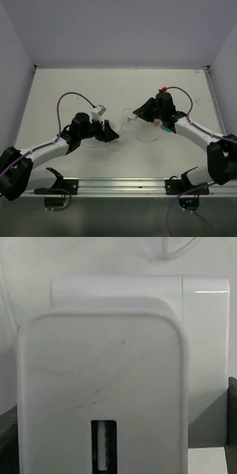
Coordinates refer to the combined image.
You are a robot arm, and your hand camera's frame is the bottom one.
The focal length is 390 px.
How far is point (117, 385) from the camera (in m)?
0.079
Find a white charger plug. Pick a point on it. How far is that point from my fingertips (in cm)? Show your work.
Where the fingertips would meet: at (145, 384), depth ≈ 14.8 cm
White charger plug: at (102, 407), depth ≈ 7.9 cm
Forward = object depth - fingertip depth = 7.9 - 14.8 = -6.9 cm
Right of the fingertips ≈ -0.5 cm
Down from the fingertips ≈ -0.6 cm
Straight-line distance = sqrt(forward^2 + right^2 + down^2) = sqrt((-6.9)^2 + (-0.5)^2 + (-0.6)^2) = 6.9 cm
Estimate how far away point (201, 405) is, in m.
0.125
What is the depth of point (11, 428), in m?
0.096
